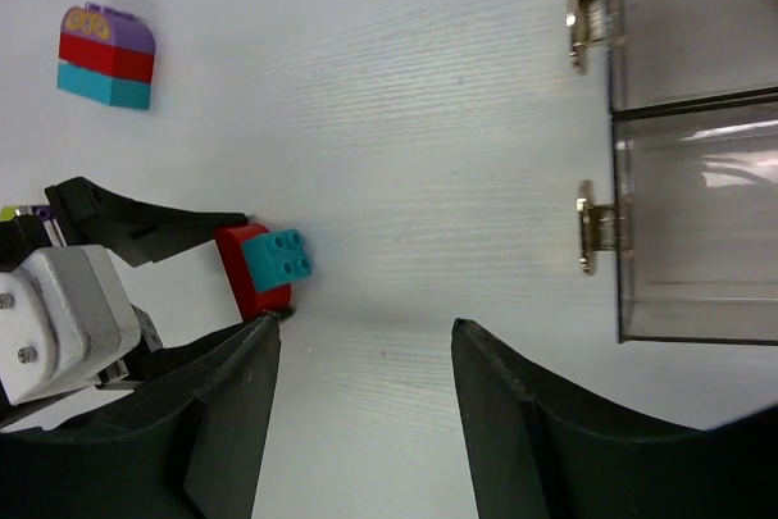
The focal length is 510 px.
Input: If a tool must reach the purple plastic brick near (x=101, y=23) from the side facing the teal-blue lego near (x=278, y=260), is that left or right, from the camera's view?
Output: Right.
Input: Should a gripper that must stay clear of the teal-blue lego near (x=278, y=260) avoid moving left from the red plastic brick near (x=118, y=62), as seen by the camera?
Output: No.
Input: If the photo were rotated 360 degrees, which side would the red plastic brick near (x=118, y=62) end up on, left or right?
Output: Left.
Input: Pushing the purple plastic brick near (x=101, y=23) rightward: does that bring it nearer the image centre?
Output: Yes.
